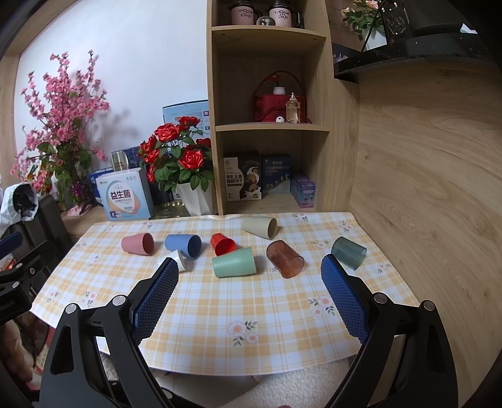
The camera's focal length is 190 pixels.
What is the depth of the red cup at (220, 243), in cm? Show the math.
Physical size ≈ 5.7 cm
Opposite edges: (213, 247), (231, 239)
Apparent size = √((231 − 213)² + (247 − 239)²) = 20 px
Depth = focal length × physical size / apparent size = 190 × 5.7 / 20 = 54.1 cm
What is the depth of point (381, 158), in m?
0.505
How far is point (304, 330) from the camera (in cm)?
33.4
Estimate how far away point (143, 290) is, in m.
0.079
